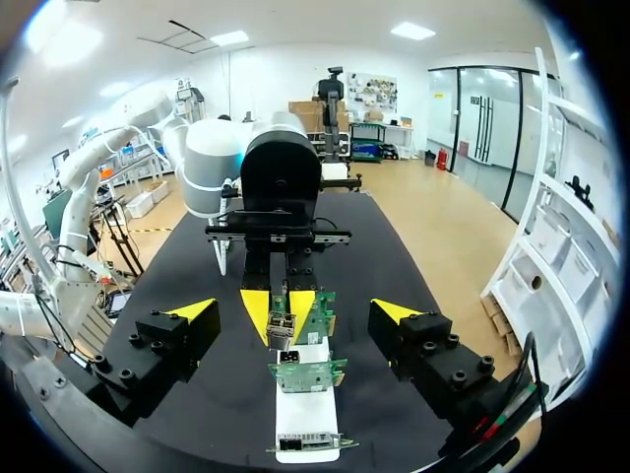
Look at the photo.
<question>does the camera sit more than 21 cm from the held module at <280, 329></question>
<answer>No.</answer>
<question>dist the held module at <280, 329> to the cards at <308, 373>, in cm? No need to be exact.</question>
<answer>9 cm.</answer>
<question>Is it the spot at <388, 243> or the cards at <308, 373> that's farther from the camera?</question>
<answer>The spot at <388, 243>.</answer>
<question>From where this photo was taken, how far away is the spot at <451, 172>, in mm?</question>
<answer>3332 mm.</answer>
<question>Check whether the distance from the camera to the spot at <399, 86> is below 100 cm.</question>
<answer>No.</answer>
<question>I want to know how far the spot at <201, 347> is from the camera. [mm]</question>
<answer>74 mm.</answer>
